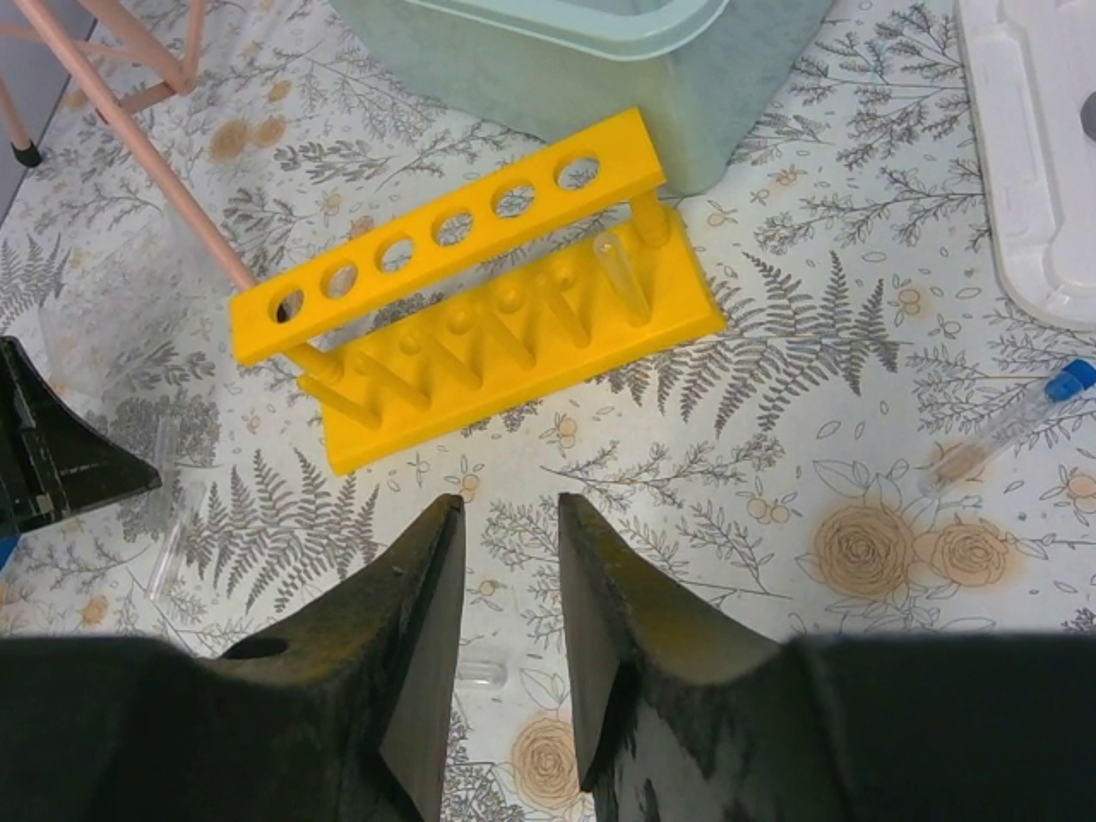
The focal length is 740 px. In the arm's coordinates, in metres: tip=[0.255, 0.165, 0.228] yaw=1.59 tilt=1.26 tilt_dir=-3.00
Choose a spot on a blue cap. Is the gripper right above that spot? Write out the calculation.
Blue cap: pixel (1079, 375)
Where the gripper would land: (696, 617)
Gap right in the picture ≈ 0.169 m
Gap up in the picture ≈ 0.090 m
Picture right, in the arm's axes = (cos(yaw), sin(yaw)) = (cos(1.59), sin(1.59)) = (-0.019, 1.000)
Picture up, in the arm's axes = (-sin(yaw), cos(yaw)) = (-1.000, -0.019)
Move = gap right * picture right + gap up * picture up = 0.169 * (-0.019, 1.000) + 0.090 * (-1.000, -0.019) = (-0.093, 0.167) m
Target = tip + move = (0.255, 0.165) + (-0.093, 0.167) = (0.162, 0.332) m
Length of the move = sqrt((-0.093)^2 + 0.167^2) = 0.191 m
Lined up (within 0.02 m)? 0.191 >= 0.02, so no
